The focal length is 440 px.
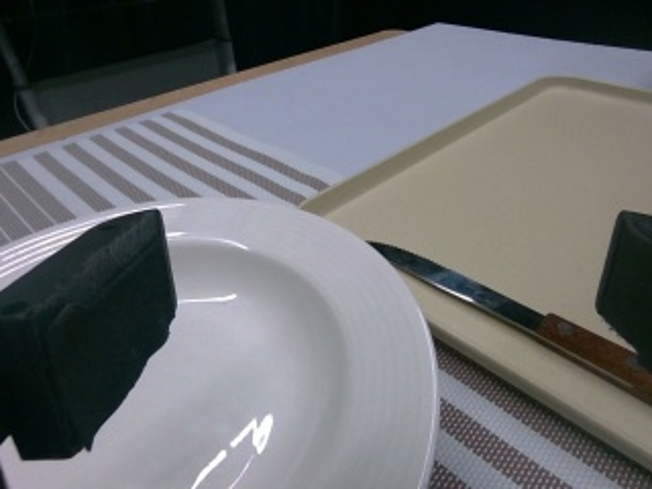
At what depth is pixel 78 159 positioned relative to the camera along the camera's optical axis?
36.8 centimetres

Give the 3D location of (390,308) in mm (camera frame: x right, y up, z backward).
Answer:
(25, -25, -171)

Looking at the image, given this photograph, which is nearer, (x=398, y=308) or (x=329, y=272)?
(x=398, y=308)

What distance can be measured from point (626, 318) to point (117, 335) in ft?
0.288

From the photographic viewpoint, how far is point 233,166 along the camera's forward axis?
0.347m

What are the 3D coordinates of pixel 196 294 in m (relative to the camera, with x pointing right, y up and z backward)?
(-0.062, -0.024, -0.217)

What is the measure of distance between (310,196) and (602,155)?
232 millimetres

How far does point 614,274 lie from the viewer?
0.079 m

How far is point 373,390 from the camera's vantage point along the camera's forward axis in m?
0.148

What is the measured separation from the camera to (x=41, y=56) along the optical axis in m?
1.414

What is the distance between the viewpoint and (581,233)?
25.4 cm

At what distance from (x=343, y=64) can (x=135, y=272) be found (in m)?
0.547

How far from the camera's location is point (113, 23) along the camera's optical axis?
1477 mm

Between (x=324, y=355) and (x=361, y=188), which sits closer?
(x=324, y=355)

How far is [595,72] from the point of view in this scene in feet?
1.661

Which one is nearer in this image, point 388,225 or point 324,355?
point 324,355

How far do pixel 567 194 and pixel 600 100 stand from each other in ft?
0.693

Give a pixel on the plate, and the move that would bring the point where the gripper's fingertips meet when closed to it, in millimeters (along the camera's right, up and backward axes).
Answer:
(259,357), offset (-45, -46, -78)

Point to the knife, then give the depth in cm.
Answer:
(494, 300), 20.7 cm
